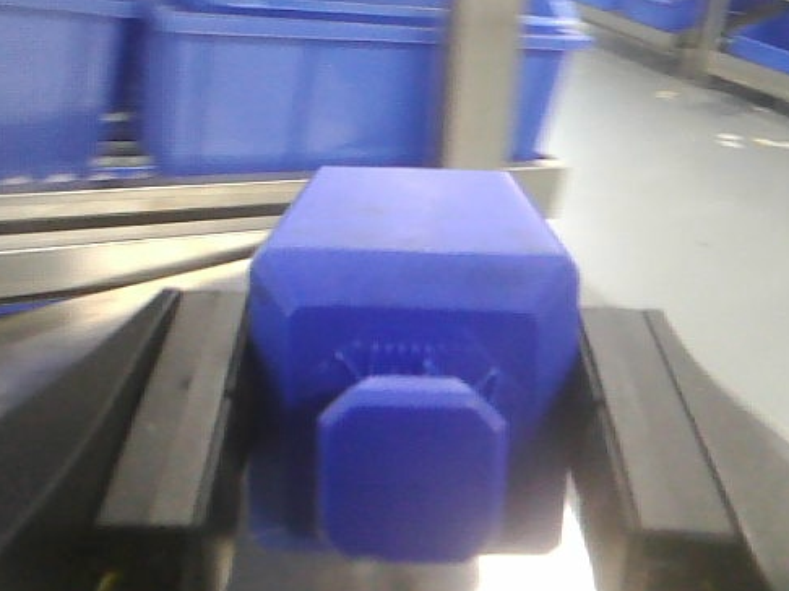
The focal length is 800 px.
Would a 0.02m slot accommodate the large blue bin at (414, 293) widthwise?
nope
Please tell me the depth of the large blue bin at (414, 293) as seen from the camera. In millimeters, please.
93
